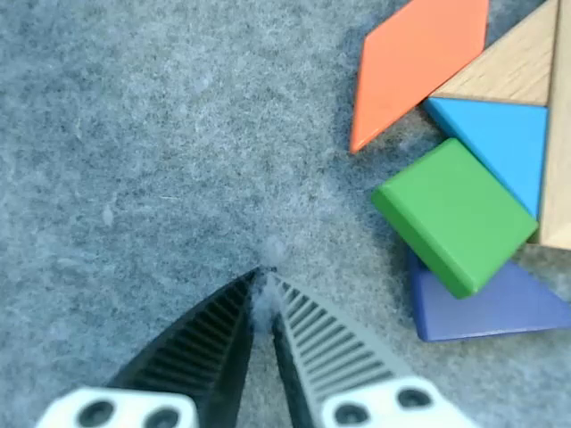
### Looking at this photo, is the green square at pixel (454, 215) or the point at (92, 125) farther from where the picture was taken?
the point at (92, 125)

